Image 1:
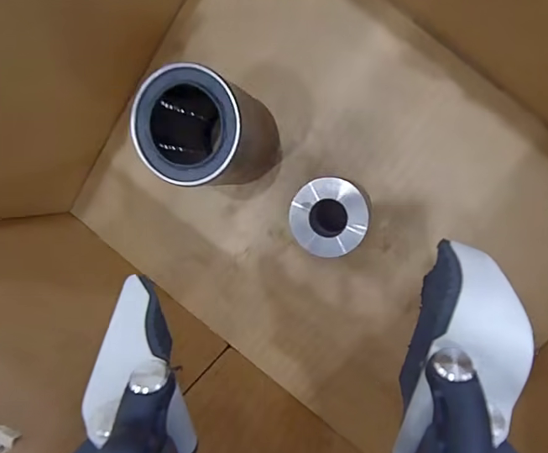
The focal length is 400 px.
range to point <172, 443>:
3.1 in.
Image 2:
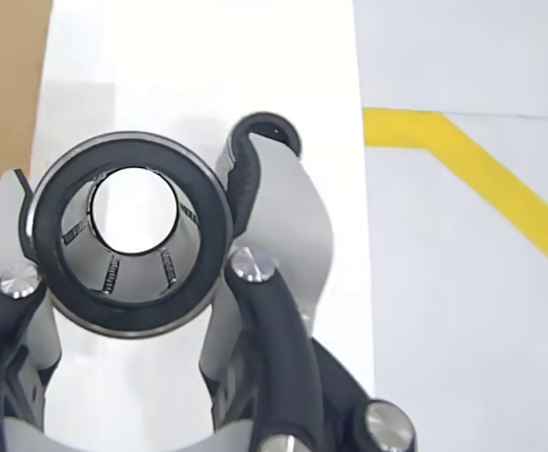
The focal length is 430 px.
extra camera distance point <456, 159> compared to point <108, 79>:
29.8 in.
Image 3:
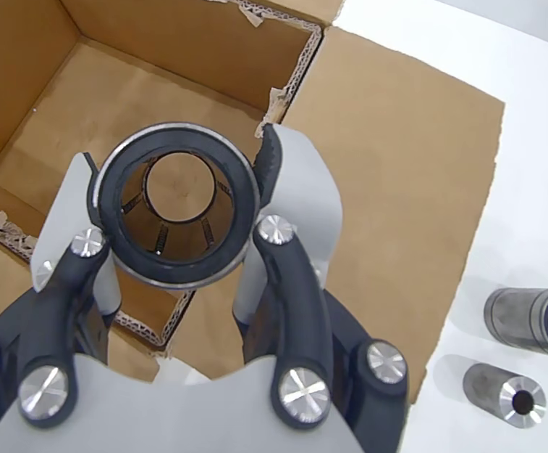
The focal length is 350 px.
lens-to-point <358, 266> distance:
8.3 in.
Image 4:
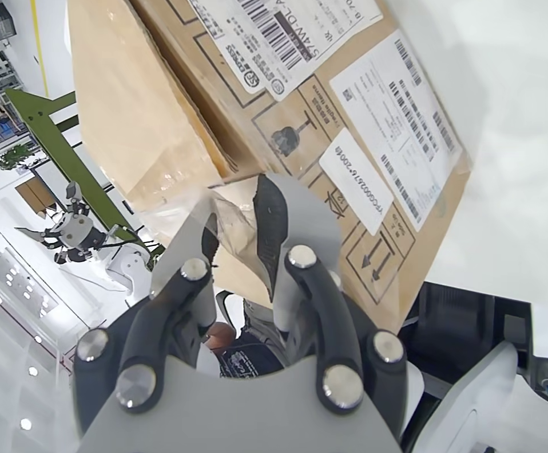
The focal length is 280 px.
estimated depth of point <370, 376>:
2.7 in.
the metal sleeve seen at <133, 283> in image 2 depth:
3.8 in.
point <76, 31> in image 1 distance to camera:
7.8 in.
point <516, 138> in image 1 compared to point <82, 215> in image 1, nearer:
Point <516, 138> in image 1.
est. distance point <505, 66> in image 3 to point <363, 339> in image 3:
17.7 in.
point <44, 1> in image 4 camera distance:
64.2 in.
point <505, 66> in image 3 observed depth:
16.1 in.
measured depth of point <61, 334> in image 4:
216.6 in.
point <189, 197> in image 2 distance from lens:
3.8 in.
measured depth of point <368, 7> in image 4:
6.0 in.
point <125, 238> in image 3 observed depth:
3.6 in.
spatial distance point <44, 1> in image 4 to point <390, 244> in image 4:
113.4 in.
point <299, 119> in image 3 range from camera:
8.5 in.
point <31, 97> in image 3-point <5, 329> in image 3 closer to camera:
Point <5, 329> in image 3.
